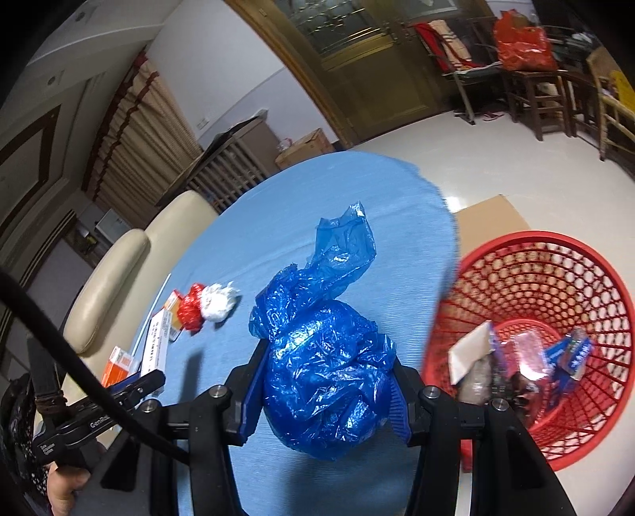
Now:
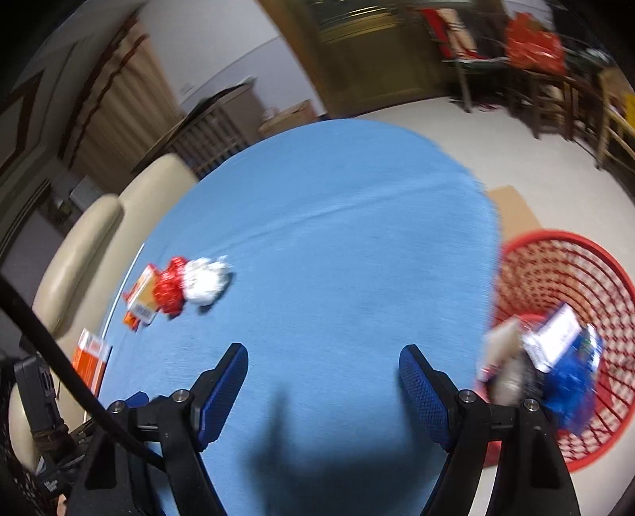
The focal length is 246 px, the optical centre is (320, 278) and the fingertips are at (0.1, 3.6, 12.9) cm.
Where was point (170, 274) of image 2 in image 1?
[191, 298]
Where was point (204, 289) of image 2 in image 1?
[217, 308]
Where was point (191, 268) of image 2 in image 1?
[207, 292]
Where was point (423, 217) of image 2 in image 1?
[386, 238]
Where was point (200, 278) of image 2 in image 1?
[214, 299]
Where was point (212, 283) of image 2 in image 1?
[223, 304]
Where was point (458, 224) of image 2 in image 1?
[414, 241]
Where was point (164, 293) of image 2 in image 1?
[186, 313]
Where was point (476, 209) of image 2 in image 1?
[434, 225]
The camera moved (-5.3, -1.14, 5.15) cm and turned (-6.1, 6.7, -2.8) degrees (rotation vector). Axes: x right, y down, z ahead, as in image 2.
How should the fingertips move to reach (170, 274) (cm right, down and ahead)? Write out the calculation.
In image 1: (191, 298)
Lens distortion: too large to triangulate
Depth ≈ 28.3 cm
Right of the camera ≈ -19.9 cm
Down from the camera ≈ -0.5 cm
Offset = (right, down, depth) - fingertips = (-19.9, -0.5, 28.3) - (0.1, 3.6, 12.9) = (-20.0, -4.1, 15.4) cm
Between the fingers? no
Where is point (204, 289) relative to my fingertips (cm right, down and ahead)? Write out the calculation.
In image 1: (217, 308)
Lens distortion: small
Without the rotation = (217, 308) rotated by (6.1, -6.7, 2.8) degrees = (181, 277)
Parallax in x = 181 - 204 = -23 px
Pixels from centre = 181 - 320 = -139 px
Depth = (focal length * move right - pixels from centre * move ahead) / parallax = (246 * (-5.3) - (-139) * 5.15) / (-23) = (-1303.8 - (-715.85)) / (-23) = -587.95 / (-23) = 25.6 cm
Right of the camera ≈ -13.1 cm
Down from the camera ≈ 1.2 cm
Offset = (right, down, depth) - fingertips = (-13.1, 1.2, 25.6) - (0.1, 3.6, 12.9) = (-13.2, -2.4, 12.7) cm
Between the fingers? no
